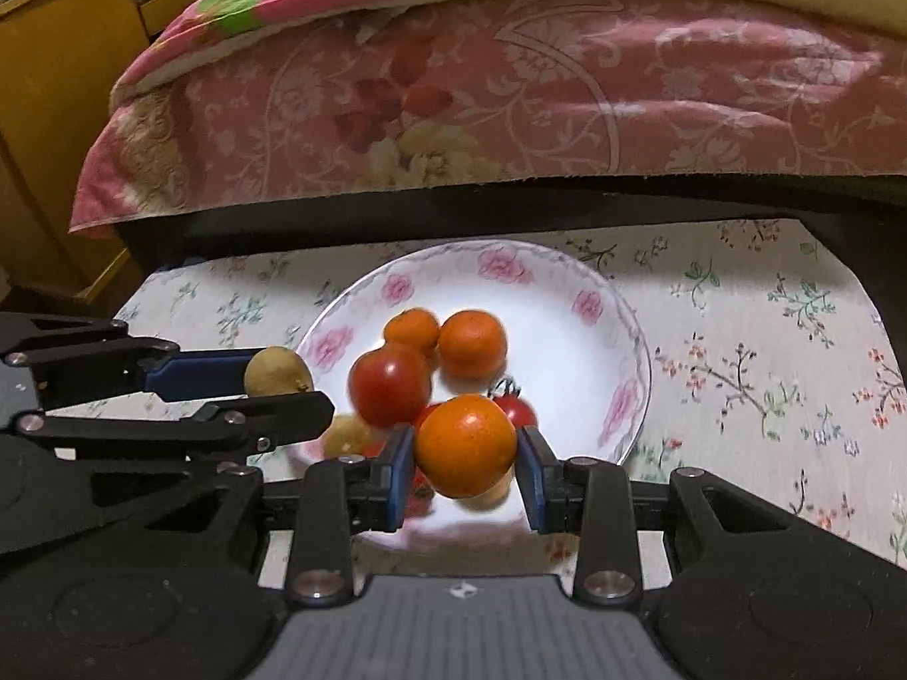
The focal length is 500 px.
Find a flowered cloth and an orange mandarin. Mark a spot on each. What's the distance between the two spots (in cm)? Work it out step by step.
Flowered cloth: at (758, 339), depth ≈ 24.4 cm
Orange mandarin: at (466, 446), depth ≈ 13.1 cm
Gap in the image plane ≈ 16.7 cm
Depth gap = 24.4 - 13.1 = 11.3 cm
Total distance = √(gap in the image plane² + depth gap²) = √(16.7² + 11.3²) = 20.2 cm
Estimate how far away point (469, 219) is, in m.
0.32
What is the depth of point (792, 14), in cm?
19.6
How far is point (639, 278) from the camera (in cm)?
29.1
